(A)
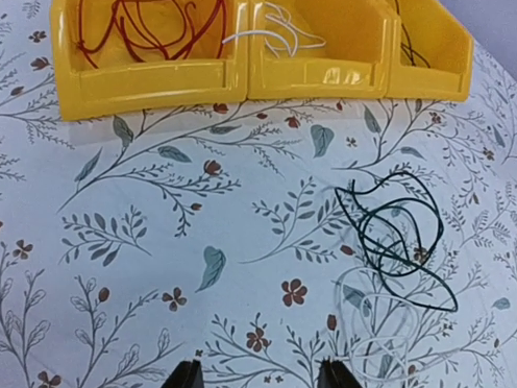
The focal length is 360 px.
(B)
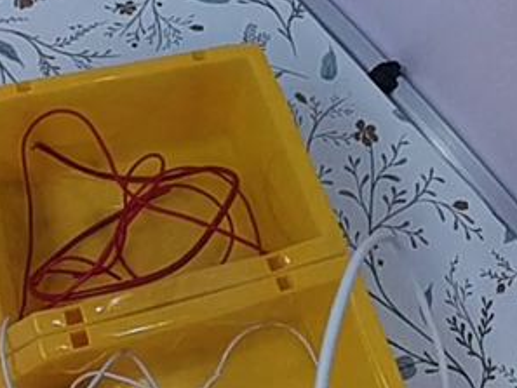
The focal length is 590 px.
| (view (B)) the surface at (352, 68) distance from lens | 40.8 cm. |
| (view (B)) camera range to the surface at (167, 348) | 28.1 cm. |
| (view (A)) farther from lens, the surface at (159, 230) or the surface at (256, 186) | The surface at (256, 186). |
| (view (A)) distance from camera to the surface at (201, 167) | 22.7 cm. |
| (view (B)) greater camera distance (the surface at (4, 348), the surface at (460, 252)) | The surface at (460, 252). |
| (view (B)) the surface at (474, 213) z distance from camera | 37.6 cm. |
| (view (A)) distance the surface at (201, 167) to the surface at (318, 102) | 12.0 cm. |
